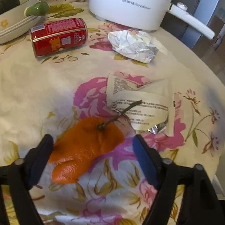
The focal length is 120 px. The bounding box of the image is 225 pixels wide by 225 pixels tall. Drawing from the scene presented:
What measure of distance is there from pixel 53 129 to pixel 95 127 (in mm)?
50

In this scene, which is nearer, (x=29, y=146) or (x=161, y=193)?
(x=161, y=193)

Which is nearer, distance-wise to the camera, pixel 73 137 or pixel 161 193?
pixel 161 193

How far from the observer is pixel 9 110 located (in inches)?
4.53

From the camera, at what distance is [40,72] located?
14.8cm

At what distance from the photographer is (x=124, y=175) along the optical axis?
0.120 m

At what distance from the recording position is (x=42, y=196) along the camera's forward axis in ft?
0.292

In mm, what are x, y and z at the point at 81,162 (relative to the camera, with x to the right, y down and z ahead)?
(-25, 42, 97)

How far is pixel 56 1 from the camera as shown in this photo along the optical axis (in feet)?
0.819

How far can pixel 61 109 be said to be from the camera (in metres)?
0.134

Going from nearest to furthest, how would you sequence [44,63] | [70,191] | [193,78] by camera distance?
1. [70,191]
2. [44,63]
3. [193,78]

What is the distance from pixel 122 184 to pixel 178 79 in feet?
0.650

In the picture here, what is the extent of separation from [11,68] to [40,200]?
0.622ft

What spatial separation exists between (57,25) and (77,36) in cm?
3.4

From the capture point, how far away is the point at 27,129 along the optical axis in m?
0.114

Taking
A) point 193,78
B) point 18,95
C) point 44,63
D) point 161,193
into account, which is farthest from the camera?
point 193,78

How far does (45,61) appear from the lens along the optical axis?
0.515ft

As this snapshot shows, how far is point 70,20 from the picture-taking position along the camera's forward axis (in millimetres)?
138

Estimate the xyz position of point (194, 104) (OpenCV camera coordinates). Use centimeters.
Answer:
(14.9, -1.0, 18.8)

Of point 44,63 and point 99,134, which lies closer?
point 99,134

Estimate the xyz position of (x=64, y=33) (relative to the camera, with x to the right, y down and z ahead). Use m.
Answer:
(-0.062, -0.109, 0.137)

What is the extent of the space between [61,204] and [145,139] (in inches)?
4.48

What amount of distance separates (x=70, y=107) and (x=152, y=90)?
0.099m
